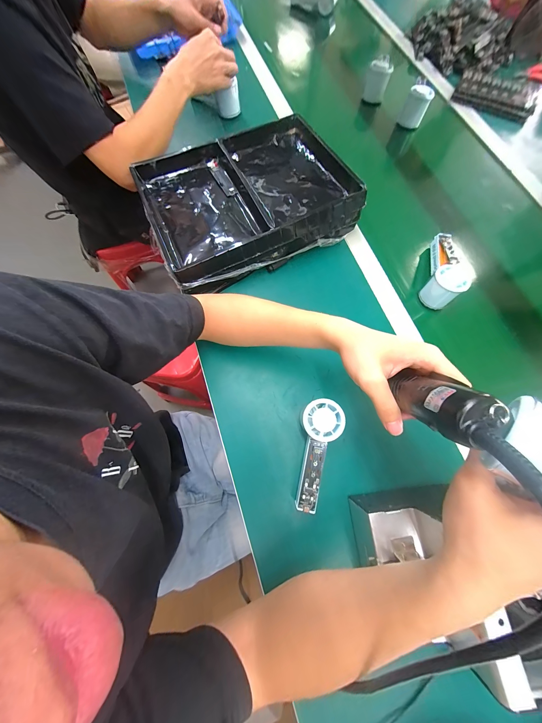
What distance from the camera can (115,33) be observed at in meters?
0.633

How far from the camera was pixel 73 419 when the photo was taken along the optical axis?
0.685 ft

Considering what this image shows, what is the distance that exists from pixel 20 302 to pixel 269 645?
371 mm

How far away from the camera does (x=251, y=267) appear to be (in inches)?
17.27

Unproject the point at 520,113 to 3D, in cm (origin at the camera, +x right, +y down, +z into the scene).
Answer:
(63.6, -63.2, 60.5)

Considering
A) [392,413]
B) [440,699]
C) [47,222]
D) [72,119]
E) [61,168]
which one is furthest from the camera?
[47,222]

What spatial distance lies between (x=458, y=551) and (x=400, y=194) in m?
1.586

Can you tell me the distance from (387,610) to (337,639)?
2.24 inches

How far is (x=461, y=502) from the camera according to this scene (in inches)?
7.41

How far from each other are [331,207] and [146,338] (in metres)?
0.375

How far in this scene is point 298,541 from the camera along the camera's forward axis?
0.329 metres

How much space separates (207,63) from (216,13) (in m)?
0.202

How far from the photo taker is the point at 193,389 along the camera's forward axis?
814 mm

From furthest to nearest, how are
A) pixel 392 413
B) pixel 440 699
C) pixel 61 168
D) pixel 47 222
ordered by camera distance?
pixel 47 222 > pixel 61 168 > pixel 440 699 > pixel 392 413

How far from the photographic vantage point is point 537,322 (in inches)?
34.75

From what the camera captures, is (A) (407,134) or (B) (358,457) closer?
(B) (358,457)

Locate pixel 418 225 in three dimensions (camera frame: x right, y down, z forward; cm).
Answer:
(78.9, -72.6, 127.0)

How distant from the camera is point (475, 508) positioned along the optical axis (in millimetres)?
180

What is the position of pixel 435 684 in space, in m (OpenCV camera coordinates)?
(0.202, 0.397, 0.292)

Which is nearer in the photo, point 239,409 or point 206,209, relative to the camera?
point 239,409

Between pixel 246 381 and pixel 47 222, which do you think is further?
pixel 47 222

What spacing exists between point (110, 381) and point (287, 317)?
0.687ft

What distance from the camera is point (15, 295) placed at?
0.563 ft
